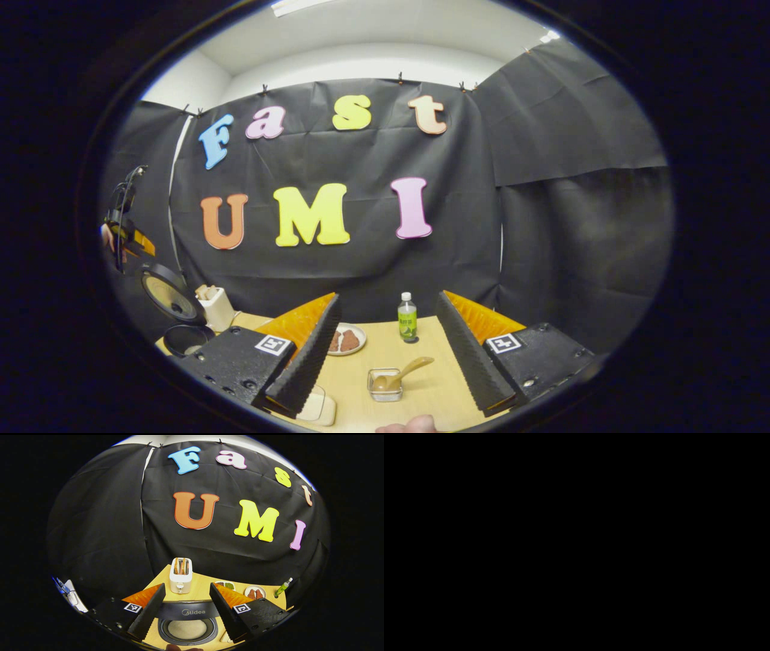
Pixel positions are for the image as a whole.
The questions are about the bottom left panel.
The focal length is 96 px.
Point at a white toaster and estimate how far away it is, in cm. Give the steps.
Position in the image: (181, 576)
Edge pixels: (169, 575), (192, 576)
Size in the image = √((192 − 169)² + (576 − 575)²) = 23 px
True size ≈ 11.3 cm
Distance from the camera = focal length × true size ÷ size in the image = 96 × 11.3 ÷ 23 = 47.2 cm
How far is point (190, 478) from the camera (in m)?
0.540
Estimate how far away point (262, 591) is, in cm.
45.9
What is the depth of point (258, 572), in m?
0.638
